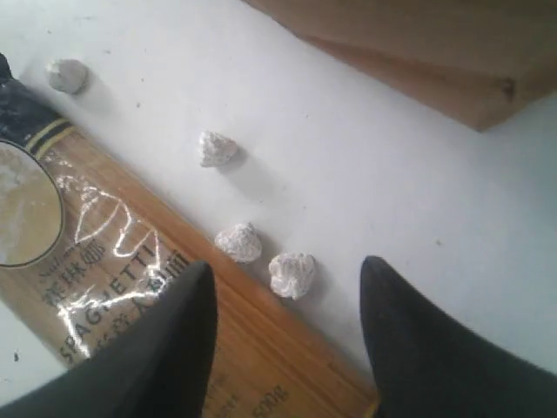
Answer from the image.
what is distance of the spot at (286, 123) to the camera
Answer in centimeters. roughly 21.0 centimeters
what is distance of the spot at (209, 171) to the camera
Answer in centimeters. roughly 21.5 centimeters
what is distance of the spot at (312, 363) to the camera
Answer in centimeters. roughly 17.8 centimeters
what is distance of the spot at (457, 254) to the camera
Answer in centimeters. roughly 18.0 centimeters
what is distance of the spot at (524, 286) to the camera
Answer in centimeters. roughly 17.0 centimeters
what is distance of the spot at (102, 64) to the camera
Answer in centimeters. roughly 24.0 centimeters
